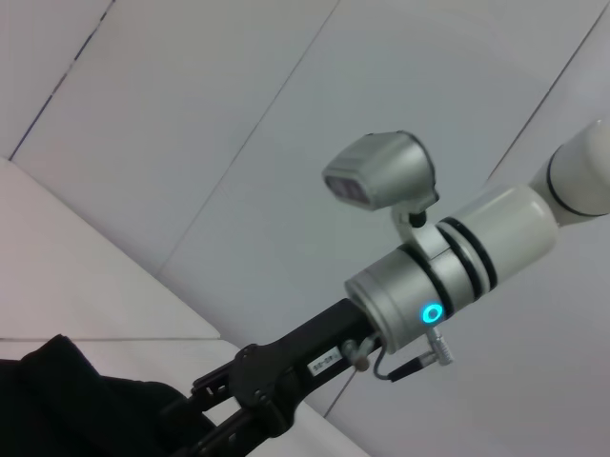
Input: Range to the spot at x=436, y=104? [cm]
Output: approximately 89.9 cm
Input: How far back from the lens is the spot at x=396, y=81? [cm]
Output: approximately 92.0 cm
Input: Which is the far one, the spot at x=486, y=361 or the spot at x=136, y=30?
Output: the spot at x=136, y=30
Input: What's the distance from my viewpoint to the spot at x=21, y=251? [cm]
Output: approximately 72.2 cm
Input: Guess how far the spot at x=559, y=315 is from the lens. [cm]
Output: approximately 81.6 cm
